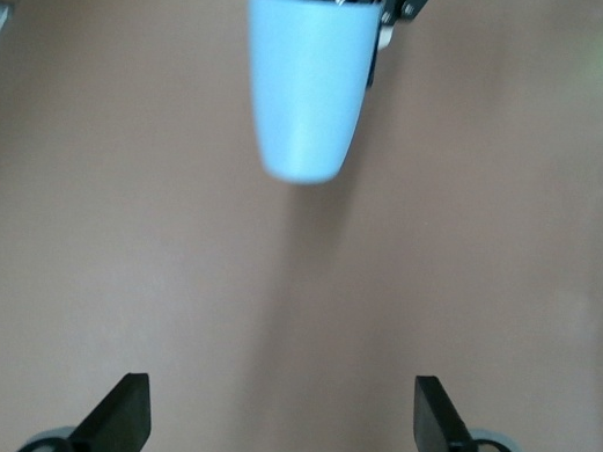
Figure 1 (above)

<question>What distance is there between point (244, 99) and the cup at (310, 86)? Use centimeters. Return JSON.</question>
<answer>{"result_cm": 31.2}</answer>
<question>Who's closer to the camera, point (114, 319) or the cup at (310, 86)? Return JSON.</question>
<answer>{"result": "cup at (310, 86)"}</answer>
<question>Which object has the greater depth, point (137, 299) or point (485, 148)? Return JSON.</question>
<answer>{"result": "point (485, 148)"}</answer>
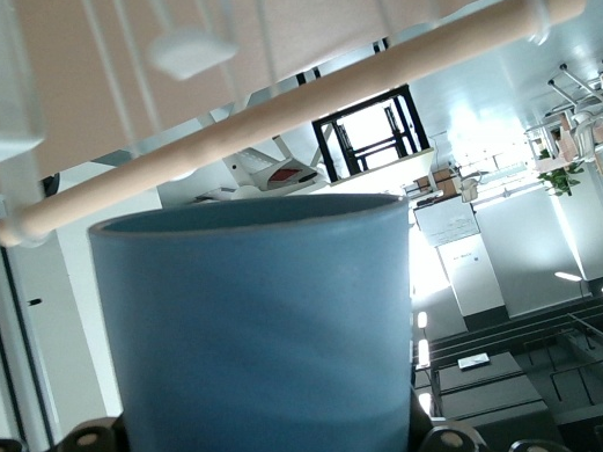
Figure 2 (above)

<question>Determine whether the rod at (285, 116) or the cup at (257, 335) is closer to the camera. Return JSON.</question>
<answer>{"result": "cup"}</answer>
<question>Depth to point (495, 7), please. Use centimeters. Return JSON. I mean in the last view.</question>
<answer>{"result_cm": 13.9}</answer>
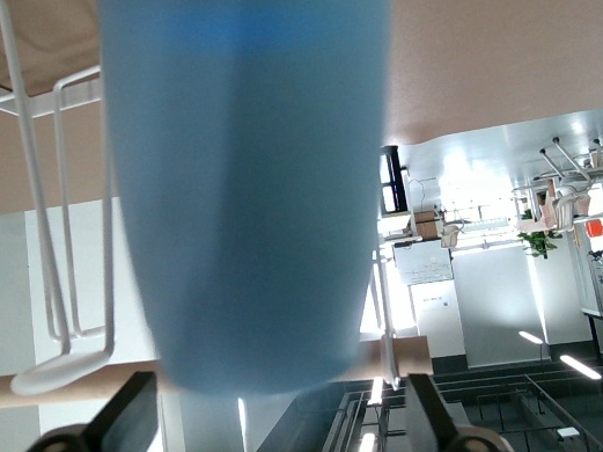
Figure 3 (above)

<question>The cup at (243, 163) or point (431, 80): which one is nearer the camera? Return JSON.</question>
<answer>{"result": "cup at (243, 163)"}</answer>
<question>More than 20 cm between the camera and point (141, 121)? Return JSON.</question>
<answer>{"result": false}</answer>
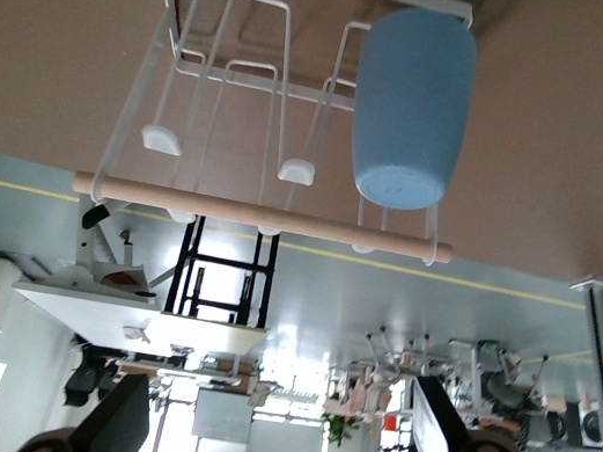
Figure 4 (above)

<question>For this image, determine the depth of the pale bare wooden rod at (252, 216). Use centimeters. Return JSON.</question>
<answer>{"result_cm": 29.2}</answer>
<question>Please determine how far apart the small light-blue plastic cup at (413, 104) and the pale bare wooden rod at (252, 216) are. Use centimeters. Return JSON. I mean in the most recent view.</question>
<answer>{"result_cm": 12.1}</answer>
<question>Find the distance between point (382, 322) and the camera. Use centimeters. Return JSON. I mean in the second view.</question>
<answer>{"result_cm": 8.9}</answer>
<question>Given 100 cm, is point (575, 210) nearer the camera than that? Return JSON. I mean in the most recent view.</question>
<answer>{"result": true}</answer>
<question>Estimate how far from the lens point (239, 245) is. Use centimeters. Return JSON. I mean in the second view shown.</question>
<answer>{"result_cm": 7.5}</answer>
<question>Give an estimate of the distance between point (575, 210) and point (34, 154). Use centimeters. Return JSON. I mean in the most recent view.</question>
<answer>{"result_cm": 72.5}</answer>
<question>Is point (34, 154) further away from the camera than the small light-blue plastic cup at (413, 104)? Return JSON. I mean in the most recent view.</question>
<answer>{"result": true}</answer>
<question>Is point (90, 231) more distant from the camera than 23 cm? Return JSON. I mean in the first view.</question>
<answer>{"result": true}</answer>
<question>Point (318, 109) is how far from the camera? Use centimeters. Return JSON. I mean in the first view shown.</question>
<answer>{"result_cm": 31.7}</answer>
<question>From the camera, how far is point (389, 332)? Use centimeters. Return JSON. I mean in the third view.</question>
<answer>{"result_cm": 15.6}</answer>
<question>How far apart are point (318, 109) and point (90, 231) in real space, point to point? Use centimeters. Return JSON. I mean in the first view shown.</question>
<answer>{"result_cm": 34.9}</answer>
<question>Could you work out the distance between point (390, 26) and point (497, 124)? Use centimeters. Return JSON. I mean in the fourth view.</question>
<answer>{"result_cm": 21.0}</answer>
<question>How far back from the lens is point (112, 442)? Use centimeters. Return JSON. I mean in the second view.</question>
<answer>{"result_cm": 10.9}</answer>
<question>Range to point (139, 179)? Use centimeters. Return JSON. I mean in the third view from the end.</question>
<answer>{"result_cm": 18.0}</answer>
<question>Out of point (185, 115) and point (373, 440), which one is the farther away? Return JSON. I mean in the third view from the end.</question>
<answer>{"result": "point (185, 115)"}</answer>
